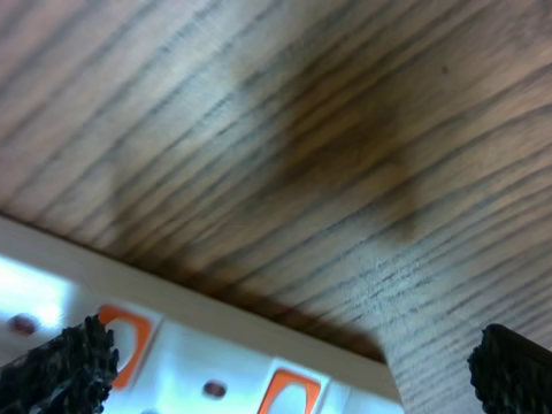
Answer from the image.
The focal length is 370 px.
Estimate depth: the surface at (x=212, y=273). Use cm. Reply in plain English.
Looks like 12.2 cm.
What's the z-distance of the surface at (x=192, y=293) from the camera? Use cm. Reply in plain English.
The depth is 12.2 cm.
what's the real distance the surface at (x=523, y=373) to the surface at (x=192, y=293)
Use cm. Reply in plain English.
My estimate is 9.2 cm.
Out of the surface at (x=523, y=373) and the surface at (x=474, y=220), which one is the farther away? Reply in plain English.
That's the surface at (x=474, y=220).
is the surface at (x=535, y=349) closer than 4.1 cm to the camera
No
